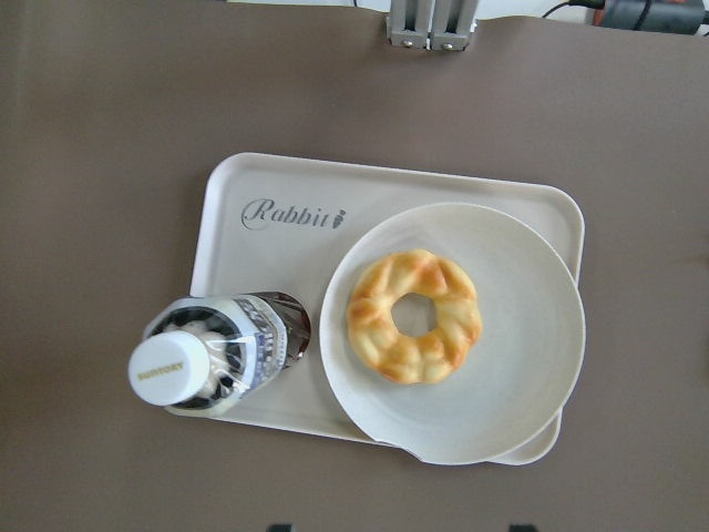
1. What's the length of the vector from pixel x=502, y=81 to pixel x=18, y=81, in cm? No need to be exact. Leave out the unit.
42
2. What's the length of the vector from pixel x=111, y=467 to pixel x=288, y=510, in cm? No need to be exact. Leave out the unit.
15
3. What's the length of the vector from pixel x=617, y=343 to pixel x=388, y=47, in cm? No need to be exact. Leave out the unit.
31
